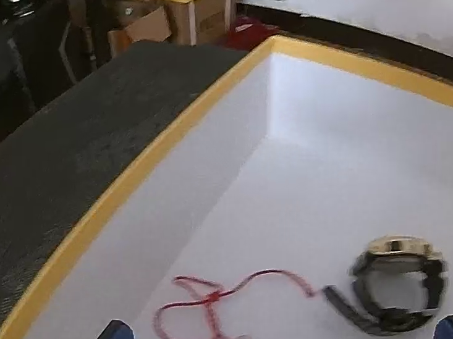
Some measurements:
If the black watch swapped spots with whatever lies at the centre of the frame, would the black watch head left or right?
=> left
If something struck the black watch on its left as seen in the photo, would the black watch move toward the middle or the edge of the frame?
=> the edge
